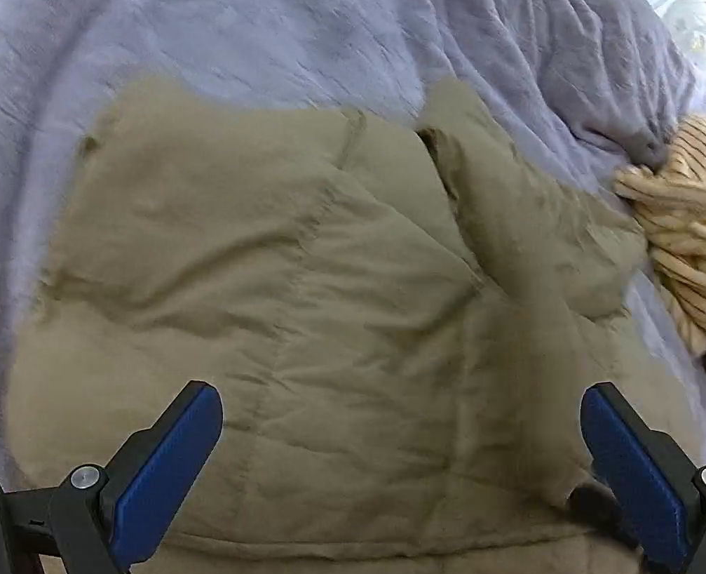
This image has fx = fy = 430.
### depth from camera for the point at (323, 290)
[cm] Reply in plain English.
I'd estimate 17.1 centimetres.

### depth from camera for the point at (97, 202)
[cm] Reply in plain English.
I'd estimate 13.6 centimetres.

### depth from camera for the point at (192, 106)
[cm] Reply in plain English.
I'd estimate 15.1 centimetres.

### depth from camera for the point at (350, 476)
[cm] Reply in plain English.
I'd estimate 15.1 centimetres.

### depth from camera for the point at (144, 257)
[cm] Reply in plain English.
I'd estimate 14.3 centimetres.

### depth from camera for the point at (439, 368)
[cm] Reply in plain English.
I'd estimate 19.6 centimetres.

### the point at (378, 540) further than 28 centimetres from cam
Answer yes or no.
No

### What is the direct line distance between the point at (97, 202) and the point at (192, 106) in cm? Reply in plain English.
Somewhere around 5.2 centimetres.

